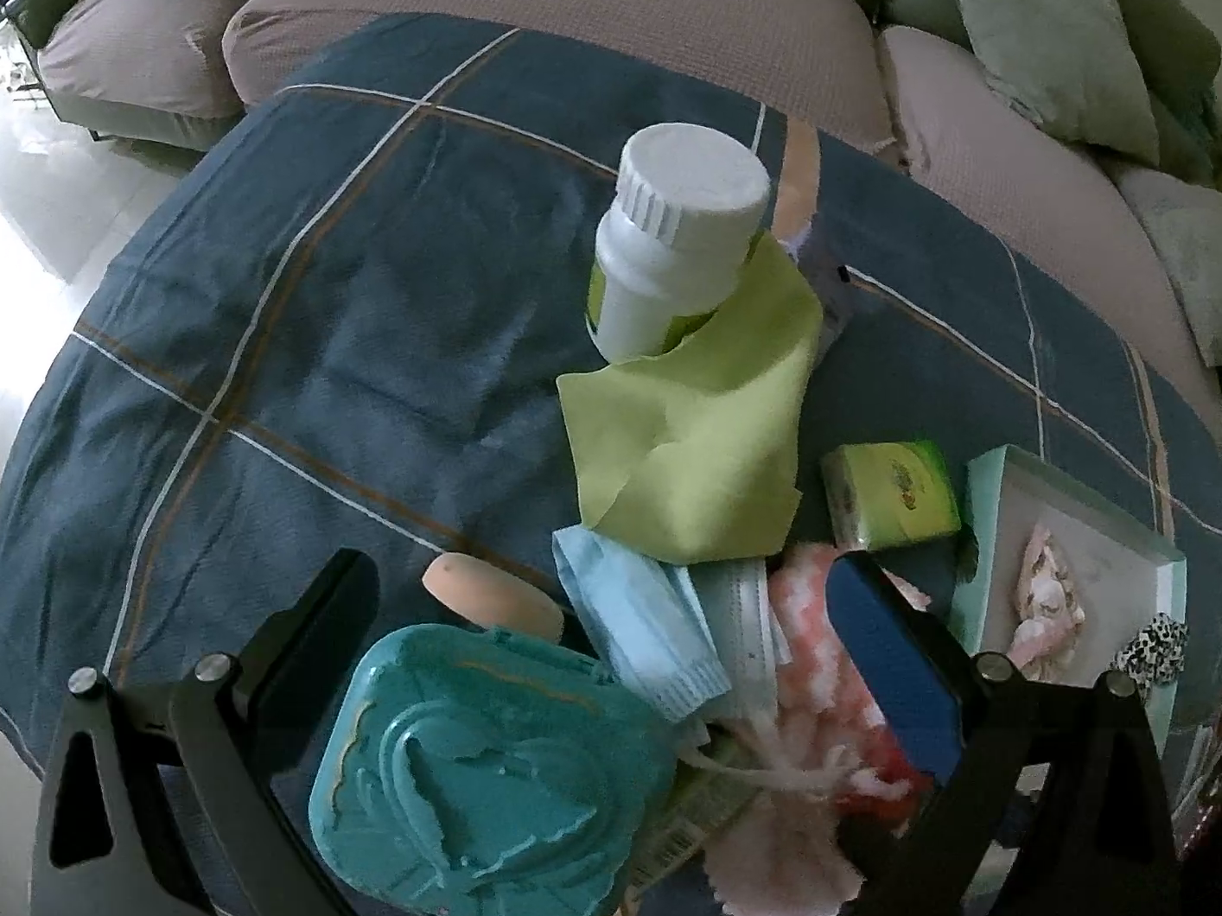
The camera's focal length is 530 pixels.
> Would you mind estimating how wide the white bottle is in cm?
Maybe 5.3 cm.
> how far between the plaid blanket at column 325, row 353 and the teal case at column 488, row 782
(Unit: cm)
Around 18.6 cm, point to point.
